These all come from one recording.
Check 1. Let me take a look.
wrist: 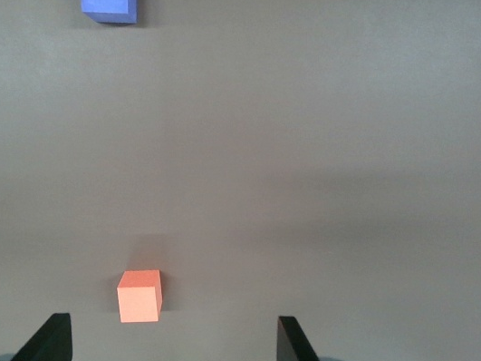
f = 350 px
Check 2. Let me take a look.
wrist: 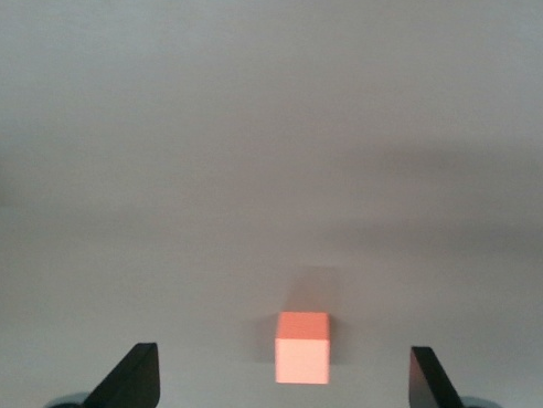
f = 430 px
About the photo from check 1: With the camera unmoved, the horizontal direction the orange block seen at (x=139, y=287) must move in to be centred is right.
